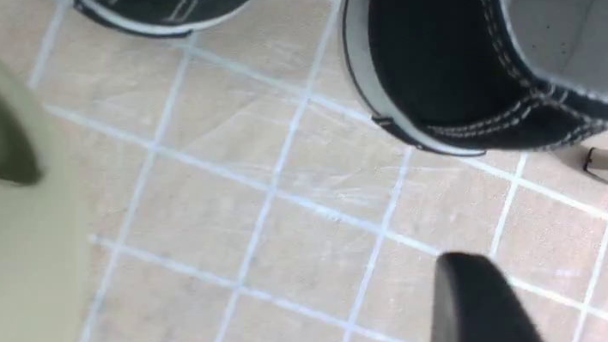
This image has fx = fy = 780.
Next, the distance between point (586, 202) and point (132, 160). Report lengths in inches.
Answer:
about 7.3 in
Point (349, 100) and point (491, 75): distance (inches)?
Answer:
about 5.5 in
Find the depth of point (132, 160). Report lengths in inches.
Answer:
about 11.0 in
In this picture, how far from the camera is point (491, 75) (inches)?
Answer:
about 6.4 in
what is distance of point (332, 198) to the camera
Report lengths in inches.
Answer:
about 11.9 in
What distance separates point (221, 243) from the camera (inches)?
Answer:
about 11.5 in
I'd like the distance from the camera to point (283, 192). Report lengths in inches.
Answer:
about 11.6 in
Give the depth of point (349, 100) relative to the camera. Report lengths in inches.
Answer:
about 11.8 in
